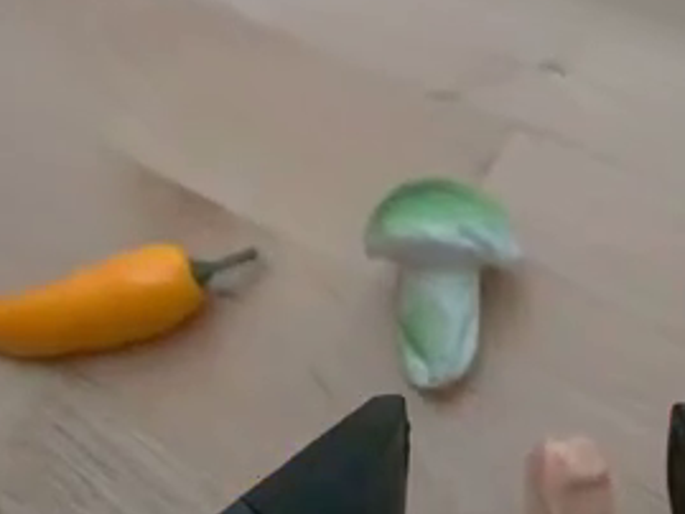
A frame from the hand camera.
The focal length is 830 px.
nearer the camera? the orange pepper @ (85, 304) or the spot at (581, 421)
spot at (581, 421)
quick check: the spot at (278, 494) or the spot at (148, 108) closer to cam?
spot at (278, 494)
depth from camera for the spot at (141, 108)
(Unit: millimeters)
208
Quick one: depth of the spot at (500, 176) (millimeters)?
174
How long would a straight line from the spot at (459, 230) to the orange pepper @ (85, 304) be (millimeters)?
73
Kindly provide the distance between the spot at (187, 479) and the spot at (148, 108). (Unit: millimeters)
94
